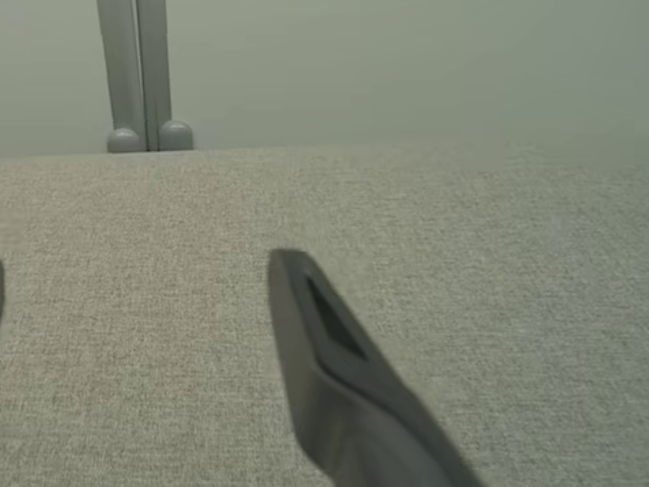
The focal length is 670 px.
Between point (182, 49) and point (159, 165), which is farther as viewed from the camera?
point (182, 49)

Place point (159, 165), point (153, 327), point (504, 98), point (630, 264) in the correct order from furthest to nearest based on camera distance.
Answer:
point (504, 98) → point (159, 165) → point (630, 264) → point (153, 327)

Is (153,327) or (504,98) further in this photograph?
(504,98)

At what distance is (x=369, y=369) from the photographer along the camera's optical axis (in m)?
0.088

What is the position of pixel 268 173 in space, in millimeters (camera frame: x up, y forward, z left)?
(42, 413, 32)

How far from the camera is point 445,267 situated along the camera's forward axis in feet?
1.120

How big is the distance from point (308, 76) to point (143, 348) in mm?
527

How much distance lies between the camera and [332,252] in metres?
0.342

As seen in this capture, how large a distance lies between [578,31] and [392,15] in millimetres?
181

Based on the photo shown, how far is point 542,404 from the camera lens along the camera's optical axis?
27.7 cm

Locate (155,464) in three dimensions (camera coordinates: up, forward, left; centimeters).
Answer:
(-7.7, 22.9, 5.6)

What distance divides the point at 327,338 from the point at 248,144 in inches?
27.65

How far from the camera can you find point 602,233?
377mm

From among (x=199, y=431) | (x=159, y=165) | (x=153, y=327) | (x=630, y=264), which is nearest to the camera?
(x=199, y=431)

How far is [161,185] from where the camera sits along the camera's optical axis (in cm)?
39.5

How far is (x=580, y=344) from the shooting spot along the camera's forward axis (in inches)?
12.07

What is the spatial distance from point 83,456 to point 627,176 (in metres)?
0.336

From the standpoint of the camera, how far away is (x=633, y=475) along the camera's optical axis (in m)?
0.258

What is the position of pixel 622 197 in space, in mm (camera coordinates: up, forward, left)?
(25, 410, -149)

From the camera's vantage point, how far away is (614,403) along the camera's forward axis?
11.14 inches

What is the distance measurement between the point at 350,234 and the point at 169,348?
0.121 m

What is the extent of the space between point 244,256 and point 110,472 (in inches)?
5.28

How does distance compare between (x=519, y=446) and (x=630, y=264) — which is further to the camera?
(x=630, y=264)
